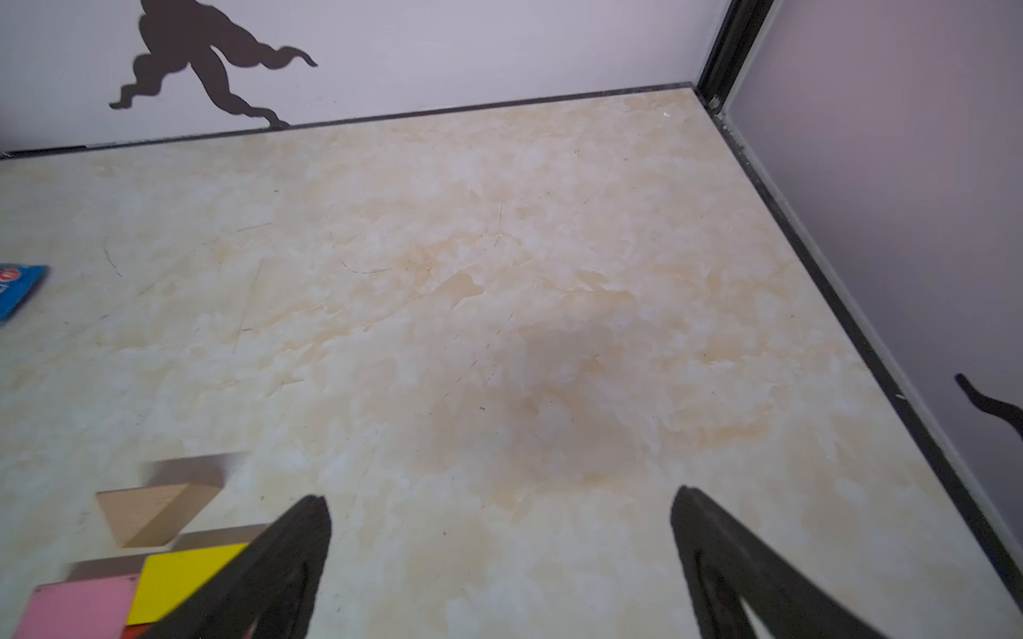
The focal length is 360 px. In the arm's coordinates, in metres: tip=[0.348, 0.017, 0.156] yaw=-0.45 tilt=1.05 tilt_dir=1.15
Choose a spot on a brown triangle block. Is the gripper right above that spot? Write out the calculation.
Brown triangle block: pixel (147, 513)
Where the gripper would land: (513, 540)
Error right in the image ≈ -0.213 m
Error up in the image ≈ 0.009 m
Image right, in the arm's axes = (cos(yaw), sin(yaw)) = (cos(-0.45), sin(-0.45)) = (0.900, -0.435)
Image up, in the arm's axes = (-sin(yaw), cos(yaw)) = (0.435, 0.900)
Move = error right × image right + error up × image up = -0.213 × (0.900, -0.435) + 0.009 × (0.435, 0.900) = (-0.188, 0.101) m
Target = tip + move = (0.348, 0.017) + (-0.188, 0.101) = (0.160, 0.118) m
Distance to move = √((-0.188)² + 0.101²) = 0.213 m
Lined up (within 0.02 m)? 0.213 ≥ 0.02, so no
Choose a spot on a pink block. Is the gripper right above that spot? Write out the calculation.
Pink block: pixel (76, 608)
Where the gripper would land: (513, 540)
Error right in the image ≈ -0.242 m
Error up in the image ≈ -0.034 m
Image right, in the arm's axes = (cos(yaw), sin(yaw)) = (cos(-0.45), sin(-0.45)) = (0.900, -0.435)
Image up, in the arm's axes = (-sin(yaw), cos(yaw)) = (0.435, 0.900)
Move = error right × image right + error up × image up = -0.242 × (0.900, -0.435) + (-0.034) × (0.435, 0.900) = (-0.233, 0.075) m
Target = tip + move = (0.348, 0.017) + (-0.233, 0.075) = (0.115, 0.092) m
Distance to move = √((-0.233)² + 0.075²) = 0.245 m
Lined up (within 0.02 m)? 0.245 ≥ 0.02, so no
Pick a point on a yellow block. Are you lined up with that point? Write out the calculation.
Yellow block: pixel (176, 573)
Where the gripper would land: (513, 540)
Error right in the image ≈ -0.194 m
Error up in the image ≈ -0.018 m
Image right, in the arm's axes = (cos(yaw), sin(yaw)) = (cos(-0.45), sin(-0.45)) = (0.900, -0.435)
Image up, in the arm's axes = (-sin(yaw), cos(yaw)) = (0.435, 0.900)
Move = error right × image right + error up × image up = -0.194 × (0.900, -0.435) + (-0.018) × (0.435, 0.900) = (-0.182, 0.068) m
Target = tip + move = (0.348, 0.017) + (-0.182, 0.068) = (0.166, 0.085) m
Distance to move = √((-0.182)² + 0.068²) = 0.194 m
Lined up (within 0.02 m)? 0.194 ≥ 0.02, so no
